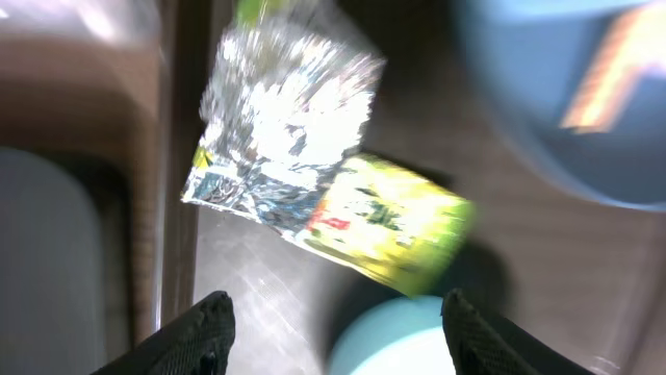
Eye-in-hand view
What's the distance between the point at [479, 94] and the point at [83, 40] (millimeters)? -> ~174 mm
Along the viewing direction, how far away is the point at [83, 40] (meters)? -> Roughly 0.133 m.
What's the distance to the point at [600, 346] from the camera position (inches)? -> Depth: 8.7 in.
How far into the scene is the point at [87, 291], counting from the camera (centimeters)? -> 13.0 cm, roughly.
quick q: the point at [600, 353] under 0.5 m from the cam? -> Yep.
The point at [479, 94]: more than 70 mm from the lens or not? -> Yep.
